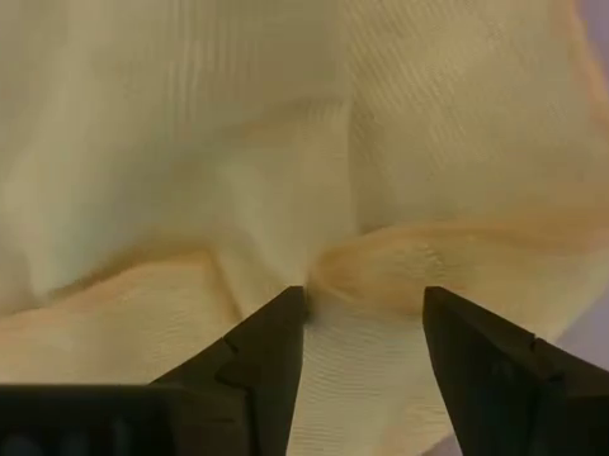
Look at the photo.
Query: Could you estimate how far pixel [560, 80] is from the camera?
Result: 10.3 centimeters
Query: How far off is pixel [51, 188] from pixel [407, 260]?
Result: 10.6 centimeters
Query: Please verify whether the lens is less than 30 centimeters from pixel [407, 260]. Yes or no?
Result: yes
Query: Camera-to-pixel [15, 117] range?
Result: 11.6 centimeters
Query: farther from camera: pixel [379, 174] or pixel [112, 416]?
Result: pixel [379, 174]
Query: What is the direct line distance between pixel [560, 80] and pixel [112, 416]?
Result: 12.0 centimeters
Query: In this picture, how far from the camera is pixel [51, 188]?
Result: 12.2 centimeters
